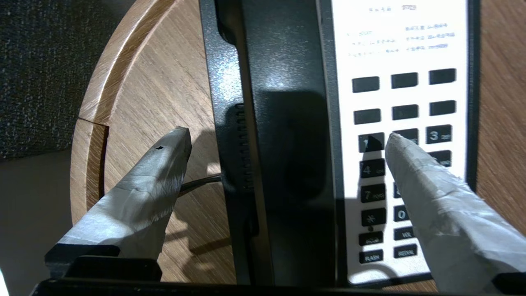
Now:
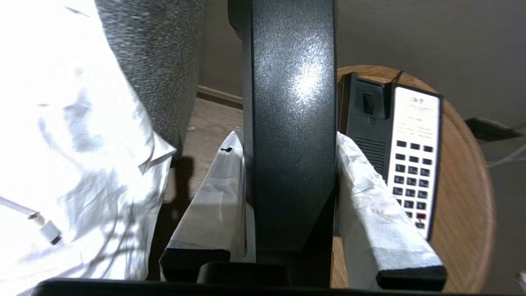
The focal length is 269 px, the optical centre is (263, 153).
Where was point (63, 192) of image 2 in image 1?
out of view
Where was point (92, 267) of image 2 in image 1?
out of view
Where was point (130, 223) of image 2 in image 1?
out of view
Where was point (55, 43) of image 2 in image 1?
out of view
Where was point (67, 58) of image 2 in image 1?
out of view
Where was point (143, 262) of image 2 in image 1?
out of view
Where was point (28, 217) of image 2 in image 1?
out of view
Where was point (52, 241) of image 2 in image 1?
out of view
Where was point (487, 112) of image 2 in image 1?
out of view
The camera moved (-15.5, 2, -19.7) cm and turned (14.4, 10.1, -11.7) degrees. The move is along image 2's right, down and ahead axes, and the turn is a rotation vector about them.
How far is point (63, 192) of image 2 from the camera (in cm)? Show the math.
In image 1: out of view, so can't triangulate
Depth ≈ 24.1 cm
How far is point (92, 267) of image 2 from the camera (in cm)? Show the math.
In image 1: out of view, so can't triangulate
Depth ≈ 27.8 cm
